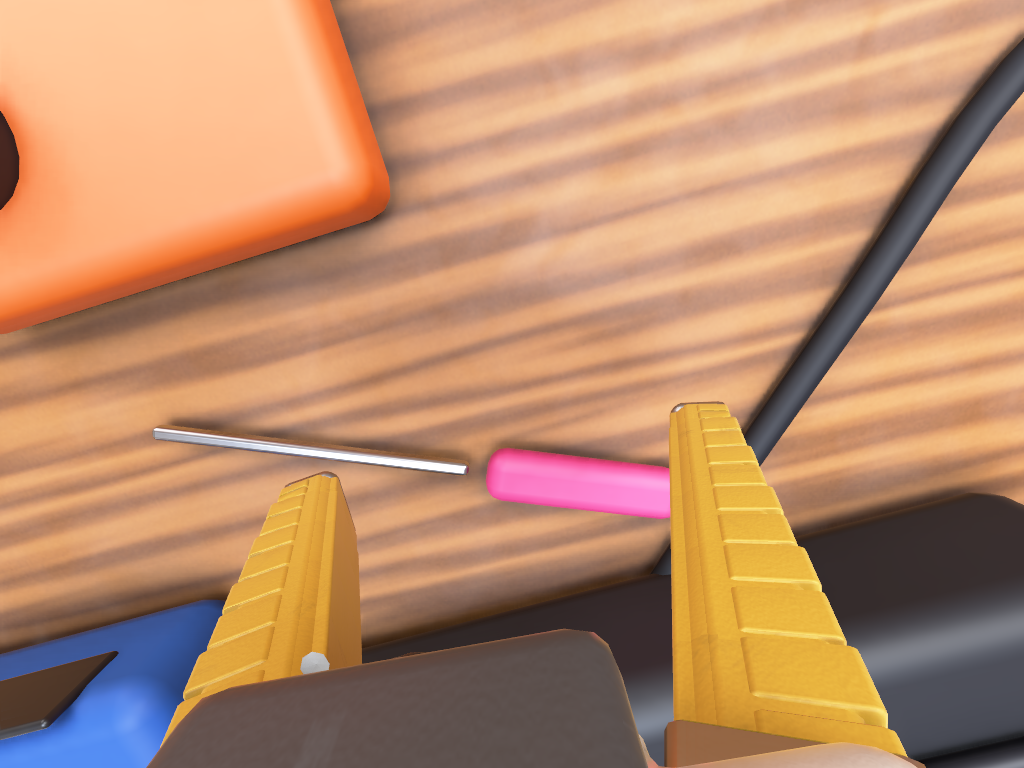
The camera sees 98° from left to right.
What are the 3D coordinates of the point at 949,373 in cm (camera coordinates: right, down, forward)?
(24.4, -0.6, 24.8)

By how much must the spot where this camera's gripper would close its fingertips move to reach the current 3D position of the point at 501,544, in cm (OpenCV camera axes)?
(-0.5, 6.5, 10.4)

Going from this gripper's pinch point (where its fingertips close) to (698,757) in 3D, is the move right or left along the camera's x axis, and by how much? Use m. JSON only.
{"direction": "right", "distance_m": 0.022}

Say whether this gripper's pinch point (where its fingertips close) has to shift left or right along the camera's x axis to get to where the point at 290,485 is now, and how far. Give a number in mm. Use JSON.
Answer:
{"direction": "left", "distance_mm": 76}

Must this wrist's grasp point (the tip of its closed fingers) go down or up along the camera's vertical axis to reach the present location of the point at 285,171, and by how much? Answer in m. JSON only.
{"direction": "up", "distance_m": 0.113}

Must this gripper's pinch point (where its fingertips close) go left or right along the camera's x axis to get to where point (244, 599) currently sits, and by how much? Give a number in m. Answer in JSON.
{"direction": "left", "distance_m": 0.056}

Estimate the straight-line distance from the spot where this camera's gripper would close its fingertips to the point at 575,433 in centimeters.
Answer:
9.5

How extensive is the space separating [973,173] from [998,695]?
0.242m

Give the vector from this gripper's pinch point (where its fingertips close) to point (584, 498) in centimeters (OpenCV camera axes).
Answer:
(4.1, 2.9, 7.5)

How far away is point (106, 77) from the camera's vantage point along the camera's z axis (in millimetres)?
159

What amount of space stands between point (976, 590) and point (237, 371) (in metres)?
0.371

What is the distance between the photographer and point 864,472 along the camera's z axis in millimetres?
262

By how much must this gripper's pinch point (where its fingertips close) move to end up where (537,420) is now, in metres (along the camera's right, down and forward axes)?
(0.016, -0.012, 0.085)

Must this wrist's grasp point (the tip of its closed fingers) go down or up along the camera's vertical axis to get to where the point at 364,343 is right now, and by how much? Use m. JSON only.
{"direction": "up", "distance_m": 0.054}

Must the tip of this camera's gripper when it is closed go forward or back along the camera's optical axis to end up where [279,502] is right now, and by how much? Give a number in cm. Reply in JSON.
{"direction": "back", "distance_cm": 2.5}

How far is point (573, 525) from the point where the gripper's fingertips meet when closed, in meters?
0.121

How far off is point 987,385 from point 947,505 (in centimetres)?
7.1

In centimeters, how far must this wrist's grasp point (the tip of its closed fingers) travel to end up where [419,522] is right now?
12.4

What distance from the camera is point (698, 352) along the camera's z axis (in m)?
0.243

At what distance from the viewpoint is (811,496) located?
26.6 centimetres
